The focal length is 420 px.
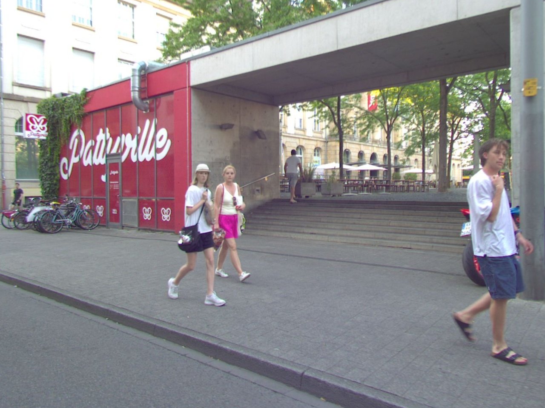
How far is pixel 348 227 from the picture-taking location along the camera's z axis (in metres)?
10.7

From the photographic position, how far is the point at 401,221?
10.3 meters

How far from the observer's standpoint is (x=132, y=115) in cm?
1436

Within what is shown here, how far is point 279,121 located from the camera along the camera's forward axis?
15217 millimetres

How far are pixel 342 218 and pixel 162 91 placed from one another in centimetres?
668

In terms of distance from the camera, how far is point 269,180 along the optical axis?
14798 mm

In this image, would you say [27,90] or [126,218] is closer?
[126,218]

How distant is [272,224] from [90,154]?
8.29 meters

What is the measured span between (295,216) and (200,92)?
4.53 m

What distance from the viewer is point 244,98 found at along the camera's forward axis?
45.3 feet

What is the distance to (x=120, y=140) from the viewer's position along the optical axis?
14.8 m

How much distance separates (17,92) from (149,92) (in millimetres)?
18963

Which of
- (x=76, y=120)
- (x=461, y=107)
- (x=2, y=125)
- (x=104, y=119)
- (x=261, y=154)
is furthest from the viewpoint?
(x=461, y=107)

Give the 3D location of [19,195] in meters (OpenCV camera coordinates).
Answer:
(-13.06, -0.43, 22.46)

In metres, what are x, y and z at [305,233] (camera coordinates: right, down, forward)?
(0.87, 0.74, 11.10)

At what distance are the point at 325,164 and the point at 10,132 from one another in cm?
3511

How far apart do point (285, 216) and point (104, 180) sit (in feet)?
23.9

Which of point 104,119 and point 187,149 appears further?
point 104,119

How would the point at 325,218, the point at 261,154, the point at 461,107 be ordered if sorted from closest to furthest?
the point at 325,218 → the point at 261,154 → the point at 461,107

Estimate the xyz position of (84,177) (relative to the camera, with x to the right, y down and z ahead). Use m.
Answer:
(-7.24, -1.03, 16.65)

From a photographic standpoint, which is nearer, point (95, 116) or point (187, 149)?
point (187, 149)

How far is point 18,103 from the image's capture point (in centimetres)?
2739

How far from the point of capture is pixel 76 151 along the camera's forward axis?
670 inches
